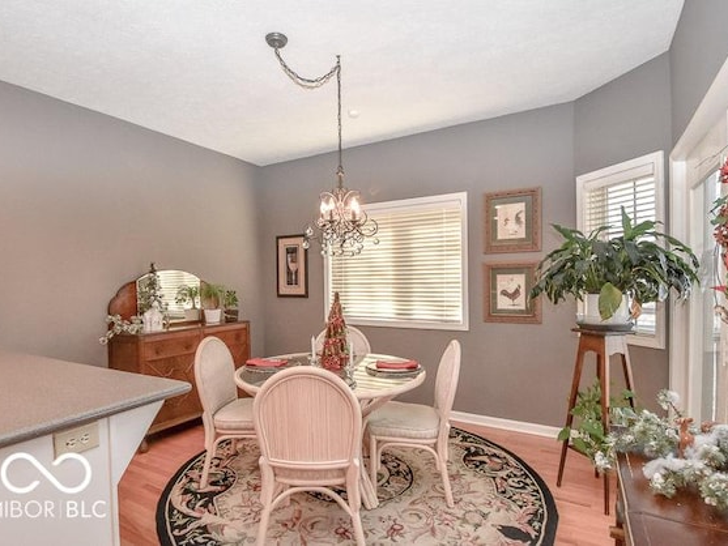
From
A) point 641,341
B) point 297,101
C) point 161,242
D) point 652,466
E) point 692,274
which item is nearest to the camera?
point 652,466

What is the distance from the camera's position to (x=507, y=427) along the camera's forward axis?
3.66 m

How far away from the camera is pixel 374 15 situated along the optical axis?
2244 millimetres

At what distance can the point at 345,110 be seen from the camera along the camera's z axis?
3.52 meters

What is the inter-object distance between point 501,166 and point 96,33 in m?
3.12

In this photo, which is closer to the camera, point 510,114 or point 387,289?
point 510,114

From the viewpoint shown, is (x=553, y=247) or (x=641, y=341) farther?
(x=553, y=247)

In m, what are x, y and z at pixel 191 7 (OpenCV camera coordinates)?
(-0.91, -1.40, 2.16)

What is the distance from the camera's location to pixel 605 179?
3.02 metres

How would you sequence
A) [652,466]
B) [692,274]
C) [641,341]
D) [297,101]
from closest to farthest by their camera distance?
[652,466] < [692,274] < [641,341] < [297,101]

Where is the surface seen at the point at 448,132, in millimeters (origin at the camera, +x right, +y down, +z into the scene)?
(826, -1362, 3939)

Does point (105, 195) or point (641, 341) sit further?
point (105, 195)

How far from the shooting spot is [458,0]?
83.9 inches

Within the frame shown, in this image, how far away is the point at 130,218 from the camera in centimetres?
377

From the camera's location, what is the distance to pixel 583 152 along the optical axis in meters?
3.26

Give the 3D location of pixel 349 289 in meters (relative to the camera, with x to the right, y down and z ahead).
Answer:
(-0.16, 0.18, 4.60)

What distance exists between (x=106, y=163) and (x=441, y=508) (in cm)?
378

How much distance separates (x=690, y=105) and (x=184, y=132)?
3997mm

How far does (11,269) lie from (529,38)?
3890mm

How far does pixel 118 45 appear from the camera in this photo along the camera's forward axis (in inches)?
99.5

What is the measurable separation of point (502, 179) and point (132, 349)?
3.53m

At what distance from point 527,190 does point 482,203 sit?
0.40m

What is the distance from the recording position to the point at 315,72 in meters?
2.86
